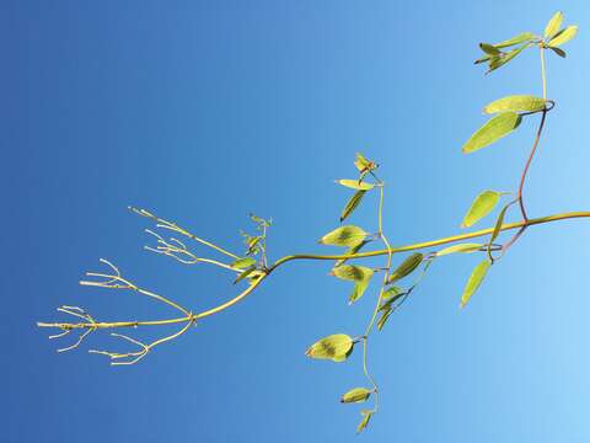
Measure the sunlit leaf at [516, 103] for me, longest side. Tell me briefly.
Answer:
I'd put the sunlit leaf at [516, 103] at 3.6cm.
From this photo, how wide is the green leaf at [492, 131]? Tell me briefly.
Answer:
Somewhere near 1.2cm.
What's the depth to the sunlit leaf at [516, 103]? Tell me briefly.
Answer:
Its depth is about 49.2cm.
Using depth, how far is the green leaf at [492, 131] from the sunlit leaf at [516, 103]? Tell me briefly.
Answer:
Somewhere around 2.1cm.
